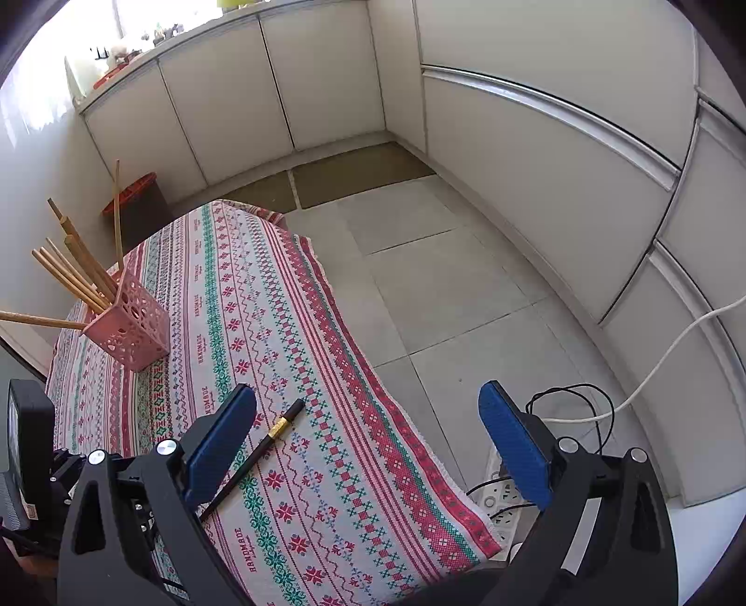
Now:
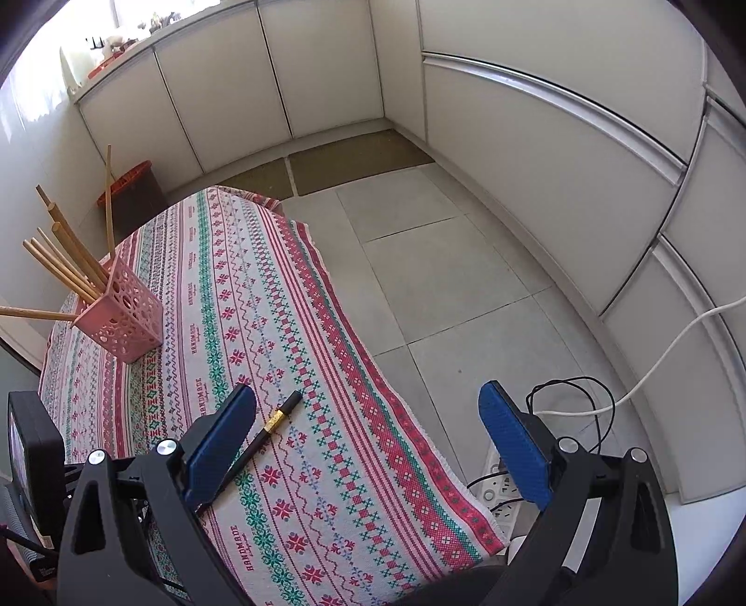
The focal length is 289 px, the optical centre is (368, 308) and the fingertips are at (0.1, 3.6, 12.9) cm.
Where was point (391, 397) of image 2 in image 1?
[391, 405]
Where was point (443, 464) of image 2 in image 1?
[441, 470]
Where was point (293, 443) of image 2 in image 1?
[297, 448]
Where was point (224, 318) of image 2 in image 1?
[230, 329]
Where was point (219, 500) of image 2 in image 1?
[224, 504]
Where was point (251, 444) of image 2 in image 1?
[256, 449]
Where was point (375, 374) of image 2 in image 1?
[375, 383]
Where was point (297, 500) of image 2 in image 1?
[299, 503]
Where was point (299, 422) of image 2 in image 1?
[302, 429]
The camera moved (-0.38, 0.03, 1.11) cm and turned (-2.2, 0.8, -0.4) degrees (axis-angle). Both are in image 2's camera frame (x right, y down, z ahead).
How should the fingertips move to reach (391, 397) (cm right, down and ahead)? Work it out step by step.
Same point in image 1: (391, 405)
Lens distortion: small
Without the rotation = (391, 405) rotated by (2.2, -0.8, 0.4) degrees = (386, 393)
Parallax in x = 386 − 391 = -5 px, too small to triangulate
Estimated depth ≈ 24.0 cm
Right of the camera ≈ 2.0 cm
Down from the camera ≈ 7.7 cm
From the fingertips = (right, down, depth) − fingertips = (2.0, 7.7, 24.0) − (0.1, 3.6, 12.9) = (1.9, 4.1, 11.1) cm
Between the fingers? no
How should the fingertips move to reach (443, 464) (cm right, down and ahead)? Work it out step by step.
Same point in image 1: (441, 470)
Lens distortion: too large to triangulate
Estimated depth ≈ 19.9 cm
Right of the camera ≈ 6.0 cm
Down from the camera ≈ 12.4 cm
From the fingertips = (right, down, depth) − fingertips = (6.0, 12.4, 19.9) − (0.1, 3.6, 12.9) = (5.9, 8.8, 7.0) cm
Between the fingers? no
